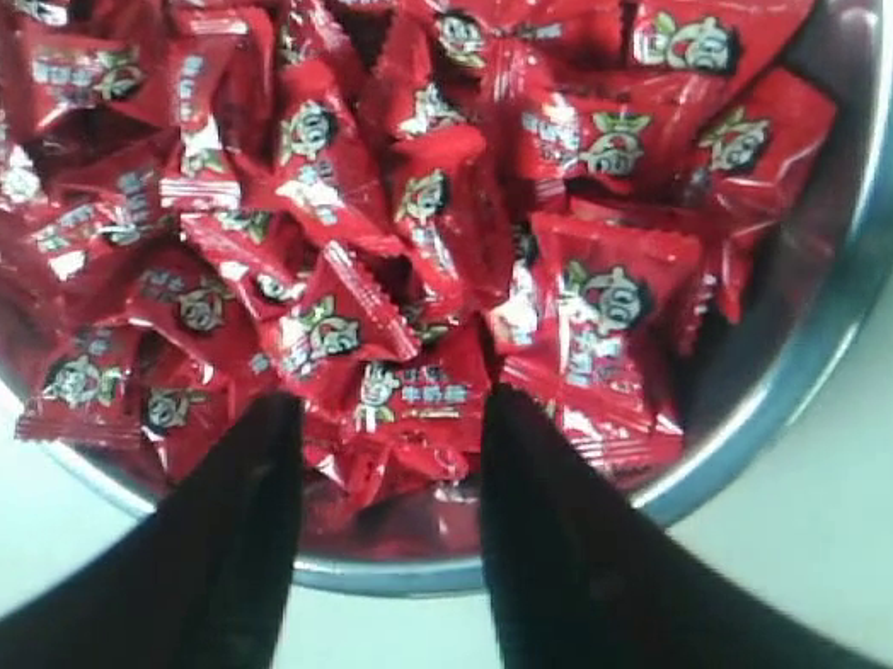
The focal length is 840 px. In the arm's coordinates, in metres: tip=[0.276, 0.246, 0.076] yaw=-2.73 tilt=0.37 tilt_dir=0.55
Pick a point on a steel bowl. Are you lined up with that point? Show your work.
Steel bowl: at (866, 45)
Where the gripper would land: (490, 286)
Gap right in the picture ~ 0.055 m
Gap up in the picture ~ 0.052 m
Picture right, in the arm's axes = (cos(yaw), sin(yaw)) = (cos(-2.73), sin(-2.73)) = (-0.916, -0.400)
Picture up, in the arm's axes = (-sin(yaw), cos(yaw)) = (0.400, -0.916)
Move = gap right * picture right + gap up * picture up = 0.055 * (-0.916, -0.400) + 0.052 * (0.400, -0.916) = (-0.030, -0.070) m
Target = tip + move = (0.276, 0.246) + (-0.030, -0.070) = (0.246, 0.176) m
Distance to move = sqrt((-0.030)**2 + (-0.070)**2) = 0.076 m
Lined up (within 0.02 m)? 0.076 >= 0.02, so no
